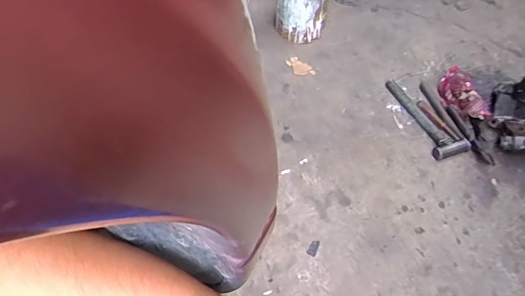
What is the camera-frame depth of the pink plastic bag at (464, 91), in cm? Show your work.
Edge pixels: (449, 68), (484, 119)
Actual span across the view ≈ 16.6 cm
Span in the image = √((484 - 449)² + (119 - 68)²) = 62 px
Focal length ≈ 460 px
Distance = focal length × actual span / span in the image = 460 × 16.6 / 62 = 123.2 cm
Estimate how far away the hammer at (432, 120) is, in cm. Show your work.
Edge pixels: (385, 82), (464, 152)
Actual span across the view ≈ 28.6 cm
Span in the image = √((464 - 385)² + (152 - 82)²) = 106 px
Distance = focal length × actual span / span in the image = 460 × 28.6 / 106 = 124.1 cm
